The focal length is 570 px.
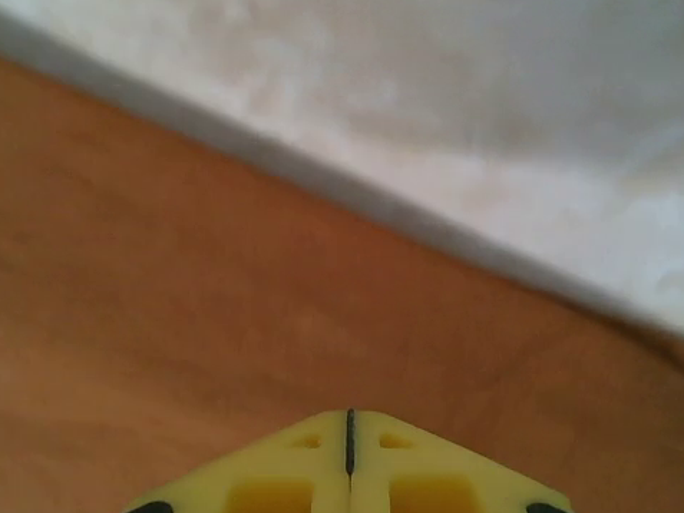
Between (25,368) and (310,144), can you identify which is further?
(25,368)

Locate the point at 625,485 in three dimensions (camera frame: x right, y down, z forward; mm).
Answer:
(83, 67, 166)

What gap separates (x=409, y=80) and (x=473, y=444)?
0.347 feet

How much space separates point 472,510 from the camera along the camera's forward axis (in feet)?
0.222

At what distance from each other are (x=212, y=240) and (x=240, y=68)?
0.046 m

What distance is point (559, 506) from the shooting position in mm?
64

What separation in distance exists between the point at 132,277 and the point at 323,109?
0.072 metres

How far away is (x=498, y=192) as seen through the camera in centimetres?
14.2

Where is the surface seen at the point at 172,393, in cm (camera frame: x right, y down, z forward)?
(-5.2, 4.2, 17.5)

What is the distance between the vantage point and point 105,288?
0.535 ft

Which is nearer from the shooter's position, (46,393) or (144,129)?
(144,129)

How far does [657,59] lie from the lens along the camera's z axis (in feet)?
0.410

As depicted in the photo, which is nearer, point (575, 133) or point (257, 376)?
point (575, 133)

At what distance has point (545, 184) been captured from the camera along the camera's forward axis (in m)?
0.140

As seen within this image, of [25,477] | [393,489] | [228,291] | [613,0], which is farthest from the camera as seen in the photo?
[25,477]

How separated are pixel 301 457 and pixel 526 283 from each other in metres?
0.095

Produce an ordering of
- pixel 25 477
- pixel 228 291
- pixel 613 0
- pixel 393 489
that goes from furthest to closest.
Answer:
1. pixel 25 477
2. pixel 228 291
3. pixel 613 0
4. pixel 393 489

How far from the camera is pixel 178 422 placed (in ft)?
0.589

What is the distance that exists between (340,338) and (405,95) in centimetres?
6.8

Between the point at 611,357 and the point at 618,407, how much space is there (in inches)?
0.64

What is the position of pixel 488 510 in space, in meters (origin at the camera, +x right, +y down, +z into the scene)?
(0.016, 0.028, 0.063)

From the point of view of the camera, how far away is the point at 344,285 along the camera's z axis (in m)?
0.153

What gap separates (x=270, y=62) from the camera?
0.137 meters
